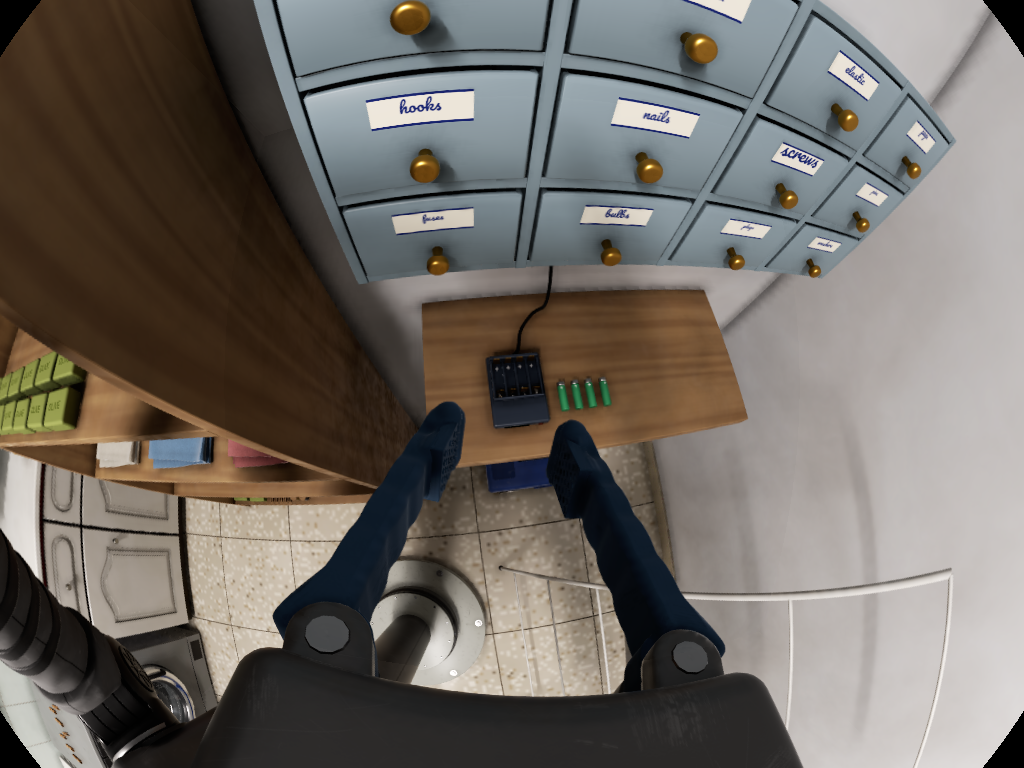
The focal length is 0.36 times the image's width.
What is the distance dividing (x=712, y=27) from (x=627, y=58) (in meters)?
0.057

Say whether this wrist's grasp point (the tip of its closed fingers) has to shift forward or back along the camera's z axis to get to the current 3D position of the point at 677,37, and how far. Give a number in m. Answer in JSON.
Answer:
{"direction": "back", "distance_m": 0.054}

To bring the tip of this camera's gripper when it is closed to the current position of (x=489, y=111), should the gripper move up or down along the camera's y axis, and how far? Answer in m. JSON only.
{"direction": "up", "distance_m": 0.185}

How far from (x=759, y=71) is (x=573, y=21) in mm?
125

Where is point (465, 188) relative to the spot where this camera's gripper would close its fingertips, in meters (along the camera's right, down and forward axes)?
(-0.030, -0.164, 0.054)

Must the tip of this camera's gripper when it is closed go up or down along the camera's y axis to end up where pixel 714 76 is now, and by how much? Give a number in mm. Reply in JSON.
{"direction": "up", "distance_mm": 215}

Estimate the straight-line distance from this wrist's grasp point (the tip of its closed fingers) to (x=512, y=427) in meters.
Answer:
0.403

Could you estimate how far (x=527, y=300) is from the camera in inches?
26.19

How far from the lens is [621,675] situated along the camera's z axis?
1148 millimetres

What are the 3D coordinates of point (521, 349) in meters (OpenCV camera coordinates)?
(0.016, -0.059, 0.629)

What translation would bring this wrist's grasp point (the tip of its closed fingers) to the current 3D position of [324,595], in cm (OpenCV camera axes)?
(-3.9, 1.8, -11.0)

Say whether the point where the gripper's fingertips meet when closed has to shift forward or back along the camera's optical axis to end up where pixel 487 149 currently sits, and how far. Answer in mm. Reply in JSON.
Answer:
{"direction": "forward", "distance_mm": 22}

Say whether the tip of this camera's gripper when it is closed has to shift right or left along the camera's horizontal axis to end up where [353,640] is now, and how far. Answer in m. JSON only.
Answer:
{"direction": "left", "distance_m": 0.028}

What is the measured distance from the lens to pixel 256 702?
29mm

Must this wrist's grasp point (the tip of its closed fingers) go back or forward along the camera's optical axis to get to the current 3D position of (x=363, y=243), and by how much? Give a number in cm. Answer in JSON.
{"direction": "forward", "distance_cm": 8.2}

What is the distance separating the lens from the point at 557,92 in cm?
16.7

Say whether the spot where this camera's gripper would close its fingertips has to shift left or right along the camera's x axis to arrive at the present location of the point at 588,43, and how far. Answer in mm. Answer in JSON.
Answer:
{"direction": "right", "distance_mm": 42}

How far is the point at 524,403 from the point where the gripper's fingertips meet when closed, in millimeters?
404

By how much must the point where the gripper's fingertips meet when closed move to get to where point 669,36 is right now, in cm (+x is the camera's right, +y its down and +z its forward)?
(8.8, -21.7, -5.3)

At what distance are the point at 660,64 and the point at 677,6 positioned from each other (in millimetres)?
40
